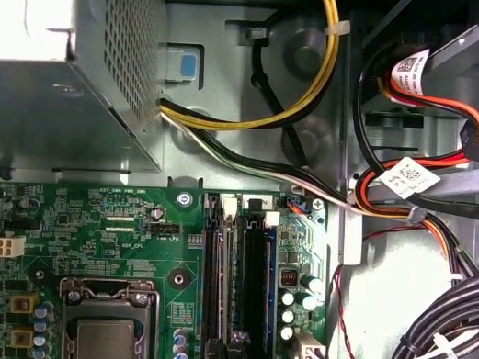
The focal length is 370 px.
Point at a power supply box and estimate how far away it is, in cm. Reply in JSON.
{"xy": [20, 90], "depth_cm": 7.1}
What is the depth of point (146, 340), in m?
0.19
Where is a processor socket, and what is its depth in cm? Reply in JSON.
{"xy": [108, 342], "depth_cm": 19.1}
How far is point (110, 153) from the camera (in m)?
0.15
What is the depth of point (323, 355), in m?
0.17
